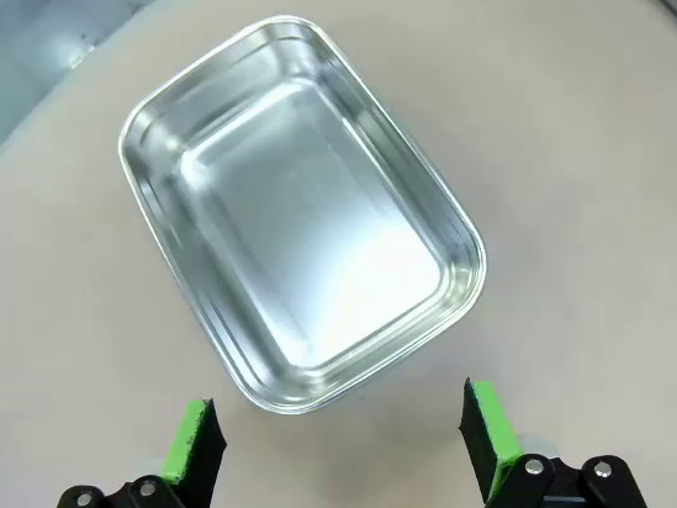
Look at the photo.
> the surface at <608, 492> further than 5.4 cm from cam
(A) Yes
(B) No
A
> Range to the surface at <413, 212>?
(A) 44.4 cm
(B) 25.1 cm
(C) 14.2 cm
B
> how far away is the surface at <117, 244> from the camera in this shot
(A) 27.1 cm
(B) 51.4 cm
A
> What depth does the camera see the surface at <602, 335> at?
(A) 75.7 cm
(B) 12.6 cm
(C) 41.6 cm
(D) 22.9 cm
D
> Guess how far the surface at <614, 179> is from the lens.
(A) 42.1 cm
(B) 7.9 cm
(C) 13.8 cm
(D) 24.1 cm
D
> How far back from the lens is the surface at <393, 208>?
(A) 25.4 cm
(B) 35.9 cm
A
